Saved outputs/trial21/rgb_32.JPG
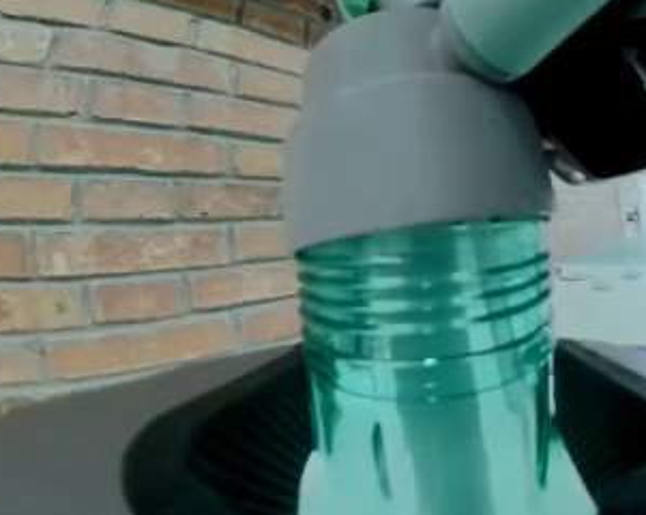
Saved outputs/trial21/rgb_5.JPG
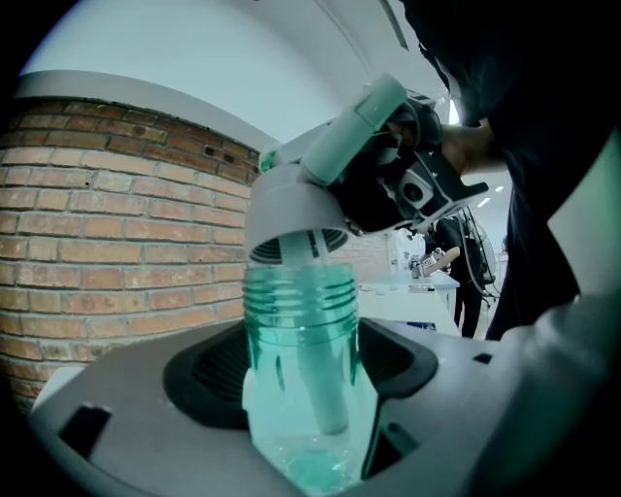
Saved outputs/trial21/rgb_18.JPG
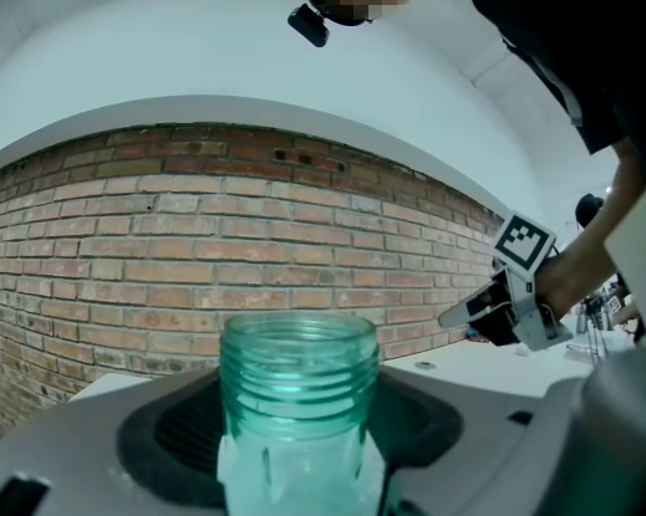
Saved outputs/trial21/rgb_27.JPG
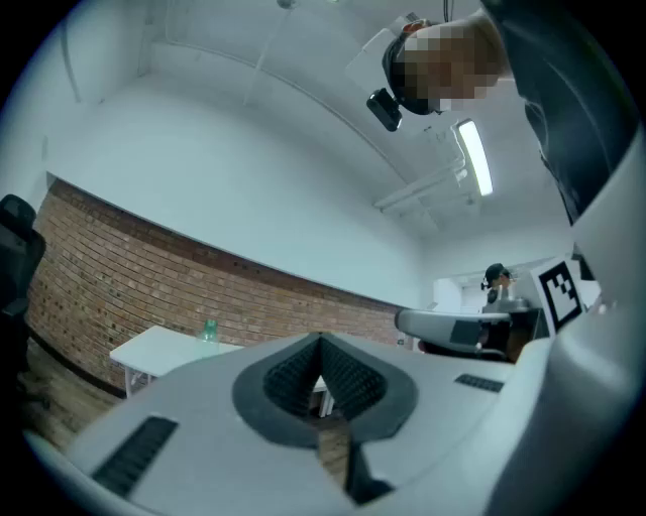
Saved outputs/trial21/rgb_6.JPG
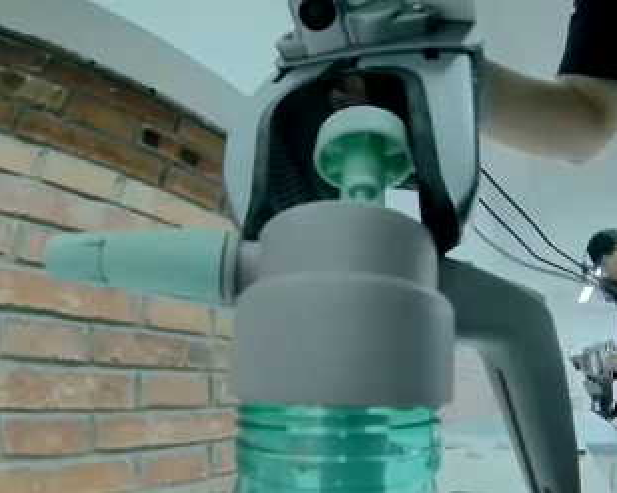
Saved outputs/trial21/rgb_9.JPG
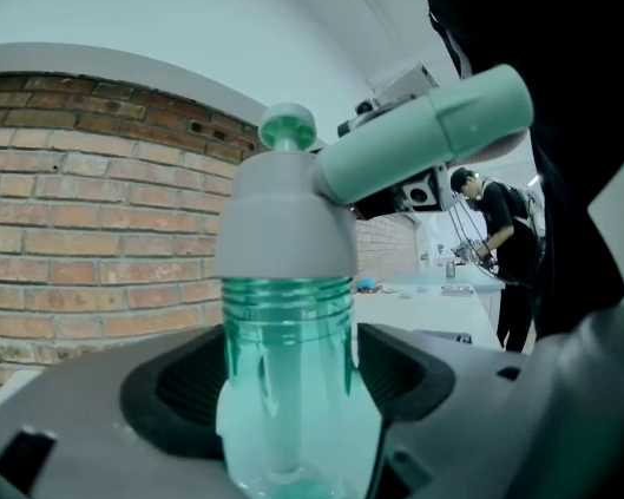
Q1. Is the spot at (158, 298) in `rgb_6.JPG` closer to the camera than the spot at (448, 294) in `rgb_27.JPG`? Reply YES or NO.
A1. YES

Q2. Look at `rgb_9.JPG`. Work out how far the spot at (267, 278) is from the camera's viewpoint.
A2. Approx. 0.068 m

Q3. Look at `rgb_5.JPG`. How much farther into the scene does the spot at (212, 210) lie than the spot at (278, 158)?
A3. Approx. 0.301 m

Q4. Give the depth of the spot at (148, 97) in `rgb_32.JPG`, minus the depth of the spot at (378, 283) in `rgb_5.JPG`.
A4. -0.773 m

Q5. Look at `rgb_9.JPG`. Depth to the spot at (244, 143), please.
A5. Approx. 0.519 m

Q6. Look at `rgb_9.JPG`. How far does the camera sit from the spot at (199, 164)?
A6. Approx. 0.406 m

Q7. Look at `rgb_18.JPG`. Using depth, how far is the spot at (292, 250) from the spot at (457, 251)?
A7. Approx. 0.733 m

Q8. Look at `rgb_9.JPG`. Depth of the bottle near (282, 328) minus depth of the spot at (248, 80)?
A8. Approx. -0.299 m

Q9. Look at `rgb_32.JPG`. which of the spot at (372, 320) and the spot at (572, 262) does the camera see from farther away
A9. The spot at (572, 262)

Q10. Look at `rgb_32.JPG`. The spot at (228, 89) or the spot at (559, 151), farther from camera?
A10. The spot at (228, 89)

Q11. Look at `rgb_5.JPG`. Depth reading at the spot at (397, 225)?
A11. Approx. 0.135 m

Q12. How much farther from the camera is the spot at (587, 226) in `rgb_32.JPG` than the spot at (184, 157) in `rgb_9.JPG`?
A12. 0.960 m

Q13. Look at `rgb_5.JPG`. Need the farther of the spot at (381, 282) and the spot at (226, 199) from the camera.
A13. The spot at (381, 282)

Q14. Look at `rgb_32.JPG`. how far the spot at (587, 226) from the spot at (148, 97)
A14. Approx. 1.868 m

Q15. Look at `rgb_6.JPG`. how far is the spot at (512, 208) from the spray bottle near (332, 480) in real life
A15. Approx. 3.568 m

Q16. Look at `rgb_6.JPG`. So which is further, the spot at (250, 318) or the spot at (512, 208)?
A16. The spot at (512, 208)

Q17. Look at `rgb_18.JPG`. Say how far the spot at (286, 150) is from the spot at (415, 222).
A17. Approx. 0.510 m

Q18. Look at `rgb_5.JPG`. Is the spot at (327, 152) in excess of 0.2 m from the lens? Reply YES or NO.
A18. NO

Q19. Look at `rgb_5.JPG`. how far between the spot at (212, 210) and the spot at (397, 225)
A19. Approx. 0.484 m

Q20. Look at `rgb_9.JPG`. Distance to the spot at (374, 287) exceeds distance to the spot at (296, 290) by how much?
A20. Approx. 0.965 m

